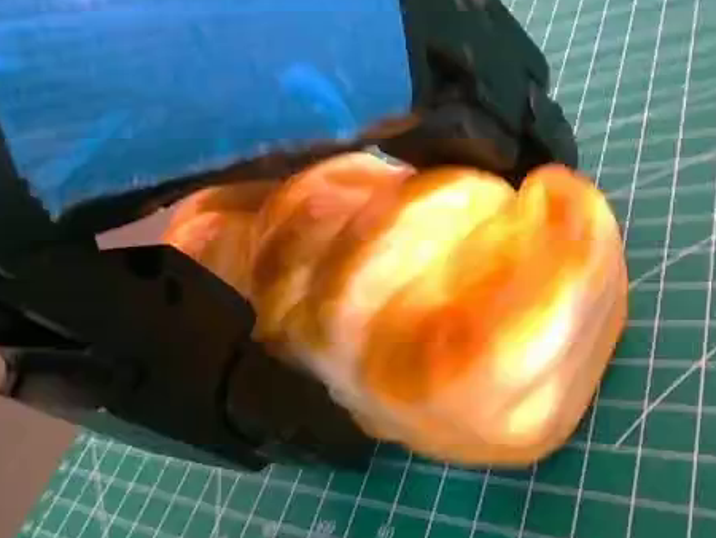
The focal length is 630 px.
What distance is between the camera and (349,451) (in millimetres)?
126

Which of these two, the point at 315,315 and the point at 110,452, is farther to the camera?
the point at 110,452

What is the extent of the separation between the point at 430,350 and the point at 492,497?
43 mm

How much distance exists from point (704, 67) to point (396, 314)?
0.126m

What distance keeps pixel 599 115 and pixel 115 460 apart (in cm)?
17.7

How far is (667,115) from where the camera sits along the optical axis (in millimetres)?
164

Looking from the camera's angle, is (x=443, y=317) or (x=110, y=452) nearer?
(x=443, y=317)

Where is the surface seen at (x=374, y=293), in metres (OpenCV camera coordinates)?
(0.003, 0.004, 0.105)

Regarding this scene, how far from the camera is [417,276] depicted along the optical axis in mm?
104

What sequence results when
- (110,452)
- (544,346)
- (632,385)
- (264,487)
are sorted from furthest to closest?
1. (110,452)
2. (264,487)
3. (632,385)
4. (544,346)

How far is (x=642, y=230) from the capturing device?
14.4cm

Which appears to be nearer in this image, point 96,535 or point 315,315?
point 315,315

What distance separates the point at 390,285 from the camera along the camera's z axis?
0.344 ft

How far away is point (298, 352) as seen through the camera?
114mm

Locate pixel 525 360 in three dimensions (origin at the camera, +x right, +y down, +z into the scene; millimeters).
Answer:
(26, 14, 95)

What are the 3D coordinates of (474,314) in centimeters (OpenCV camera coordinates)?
(1.8, 0.7, 9.8)

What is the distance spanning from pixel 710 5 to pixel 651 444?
142 mm

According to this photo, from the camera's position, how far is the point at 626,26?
0.652 feet

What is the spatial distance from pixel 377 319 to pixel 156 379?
0.036 meters

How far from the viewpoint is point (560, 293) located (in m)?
0.097

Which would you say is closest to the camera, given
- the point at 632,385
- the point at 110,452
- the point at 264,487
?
the point at 632,385

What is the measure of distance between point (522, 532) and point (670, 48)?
0.476 ft

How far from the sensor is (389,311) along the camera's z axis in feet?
0.341
